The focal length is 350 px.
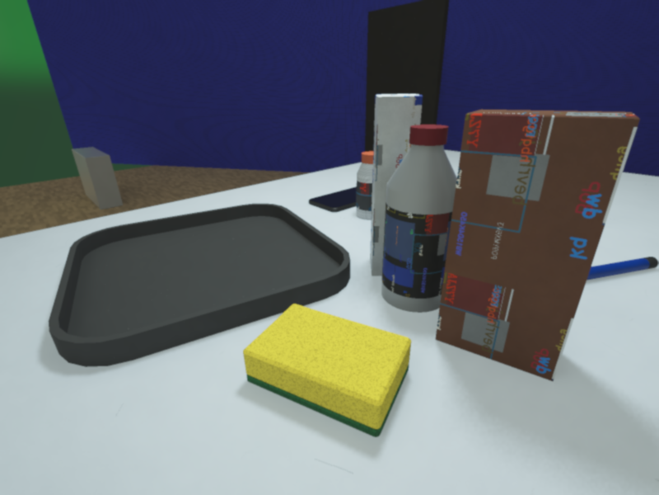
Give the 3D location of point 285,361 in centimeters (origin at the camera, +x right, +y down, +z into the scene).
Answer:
(-2.9, 7.4, 22.8)

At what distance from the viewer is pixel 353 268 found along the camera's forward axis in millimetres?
403

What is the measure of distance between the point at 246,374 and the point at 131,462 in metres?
0.08

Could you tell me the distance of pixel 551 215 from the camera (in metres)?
0.21

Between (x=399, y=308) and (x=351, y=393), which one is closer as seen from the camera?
(x=351, y=393)

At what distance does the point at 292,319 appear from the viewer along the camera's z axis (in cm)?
26.9

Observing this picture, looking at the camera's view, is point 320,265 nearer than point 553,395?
No

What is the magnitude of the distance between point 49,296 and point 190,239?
0.17 meters

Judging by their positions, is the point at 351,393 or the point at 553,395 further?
the point at 553,395

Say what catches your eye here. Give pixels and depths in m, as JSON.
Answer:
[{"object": "bottle", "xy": [418, 222], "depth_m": 0.287}, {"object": "marker", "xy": [622, 267], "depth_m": 0.372}, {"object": "box", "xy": [528, 229], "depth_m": 0.219}, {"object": "tray", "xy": [188, 280], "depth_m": 0.379}]

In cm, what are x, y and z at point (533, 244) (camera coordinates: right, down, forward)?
(12.8, -0.2, 22.0)

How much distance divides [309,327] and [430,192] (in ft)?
0.46

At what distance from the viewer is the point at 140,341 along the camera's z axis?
10.62 inches

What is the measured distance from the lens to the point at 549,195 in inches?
8.11

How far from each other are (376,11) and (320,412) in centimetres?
276.1

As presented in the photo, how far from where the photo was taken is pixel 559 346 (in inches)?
9.21

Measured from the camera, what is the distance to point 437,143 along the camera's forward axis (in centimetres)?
27.7

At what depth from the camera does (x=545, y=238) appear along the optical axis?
215 millimetres
